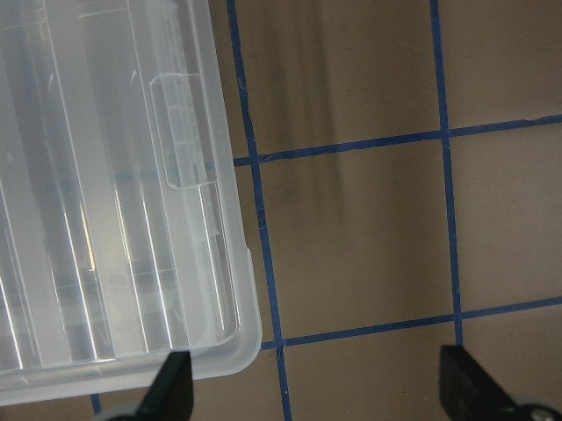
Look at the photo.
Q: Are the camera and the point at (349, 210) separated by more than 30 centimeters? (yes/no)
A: yes
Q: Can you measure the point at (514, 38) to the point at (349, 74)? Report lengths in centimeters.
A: Looks like 20.5 centimeters.
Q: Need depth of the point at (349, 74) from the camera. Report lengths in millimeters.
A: The point at (349, 74) sits about 487 millimeters away.
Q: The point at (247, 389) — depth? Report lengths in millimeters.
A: Its depth is about 536 millimeters.
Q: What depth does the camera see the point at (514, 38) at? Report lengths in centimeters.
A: Estimated at 49.1 centimeters.
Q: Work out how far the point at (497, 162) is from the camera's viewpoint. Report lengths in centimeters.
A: That's 51.1 centimeters.
